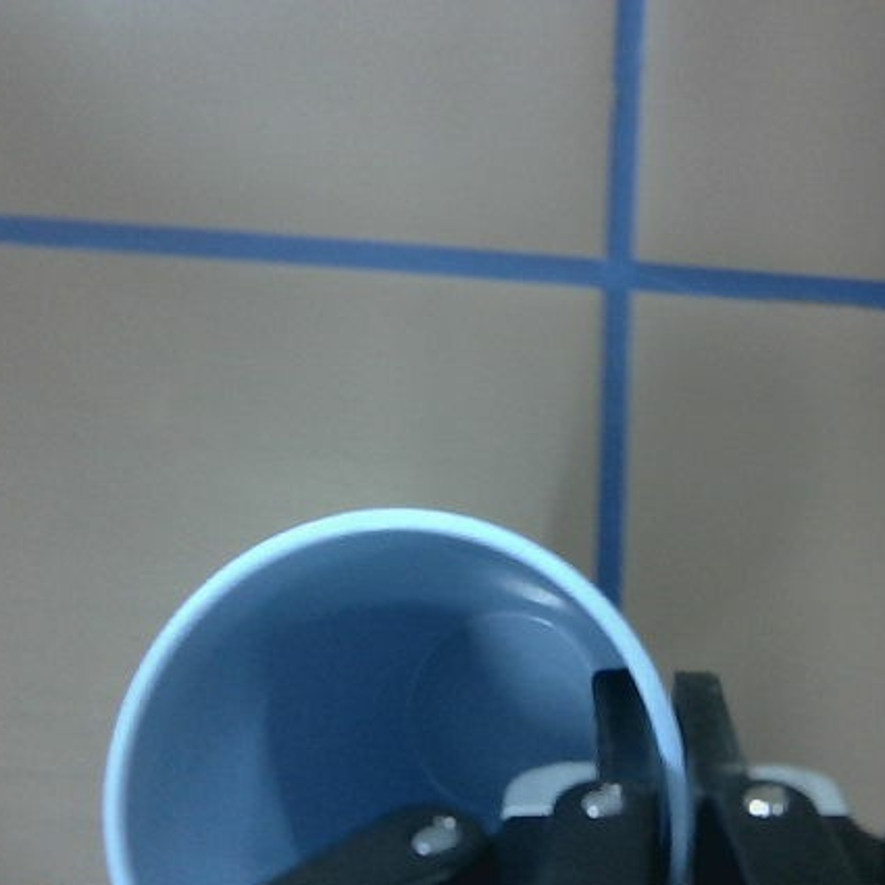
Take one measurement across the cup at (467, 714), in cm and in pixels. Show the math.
Actual size ~ 9.2 cm
Edge pixels: (112, 740), (668, 700)
Apparent size = sqrt((668 - 112)**2 + (740 - 700)**2) = 557 px
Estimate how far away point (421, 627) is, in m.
0.235
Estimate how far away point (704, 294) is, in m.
0.330
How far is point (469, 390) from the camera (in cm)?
32.8
